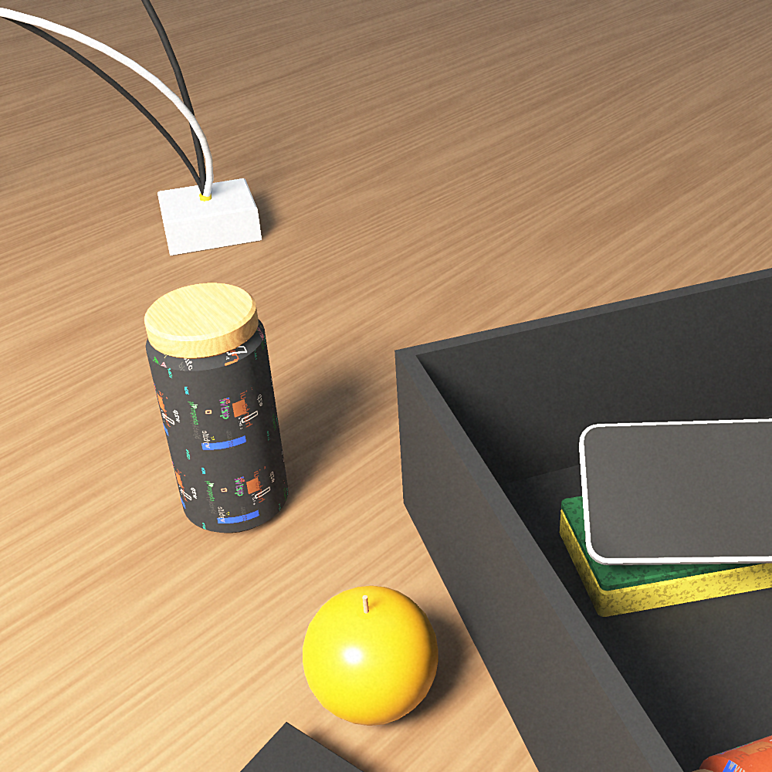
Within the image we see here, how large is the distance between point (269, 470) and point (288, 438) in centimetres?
9.6

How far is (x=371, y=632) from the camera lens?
0.463 metres

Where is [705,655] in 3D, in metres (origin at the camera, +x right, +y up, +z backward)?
(0.171, -0.145, -0.514)

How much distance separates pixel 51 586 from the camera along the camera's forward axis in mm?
586

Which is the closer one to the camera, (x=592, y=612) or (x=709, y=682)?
(x=709, y=682)

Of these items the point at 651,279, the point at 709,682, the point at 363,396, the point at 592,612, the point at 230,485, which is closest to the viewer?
the point at 709,682

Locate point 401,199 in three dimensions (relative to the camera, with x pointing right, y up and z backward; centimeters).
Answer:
(1.6, 20.0, -102.6)

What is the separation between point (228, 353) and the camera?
1.777 feet

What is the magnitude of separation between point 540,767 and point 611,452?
0.167m

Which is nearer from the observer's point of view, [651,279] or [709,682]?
[709,682]

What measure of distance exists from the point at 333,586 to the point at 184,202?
0.518m

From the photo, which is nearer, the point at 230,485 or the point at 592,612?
the point at 592,612

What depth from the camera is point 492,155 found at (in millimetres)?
1113

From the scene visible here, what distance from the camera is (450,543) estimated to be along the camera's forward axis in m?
0.534

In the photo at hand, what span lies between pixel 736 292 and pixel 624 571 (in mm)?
201

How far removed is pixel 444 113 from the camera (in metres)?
1.240

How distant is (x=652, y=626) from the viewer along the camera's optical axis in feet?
1.745

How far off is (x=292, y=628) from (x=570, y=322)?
245 mm

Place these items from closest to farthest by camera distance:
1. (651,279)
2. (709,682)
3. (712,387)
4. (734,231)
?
(709,682), (712,387), (651,279), (734,231)

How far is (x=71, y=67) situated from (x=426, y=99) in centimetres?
60.1

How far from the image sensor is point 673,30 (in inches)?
58.72

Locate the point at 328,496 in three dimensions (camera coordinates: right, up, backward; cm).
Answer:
(-3.8, -7.4, -64.0)

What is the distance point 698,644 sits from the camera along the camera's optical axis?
0.520 metres
